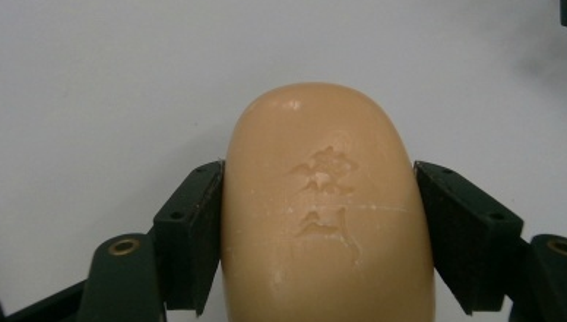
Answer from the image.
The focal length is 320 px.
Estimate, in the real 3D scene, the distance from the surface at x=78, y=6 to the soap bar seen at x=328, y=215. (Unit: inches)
9.7
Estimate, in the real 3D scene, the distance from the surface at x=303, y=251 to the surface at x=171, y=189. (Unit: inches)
4.1
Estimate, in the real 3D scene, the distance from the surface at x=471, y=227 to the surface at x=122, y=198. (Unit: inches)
5.8
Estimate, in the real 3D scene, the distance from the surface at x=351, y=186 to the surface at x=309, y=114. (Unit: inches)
1.0
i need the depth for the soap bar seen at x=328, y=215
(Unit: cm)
7.6
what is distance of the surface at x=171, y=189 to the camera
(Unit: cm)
15.8
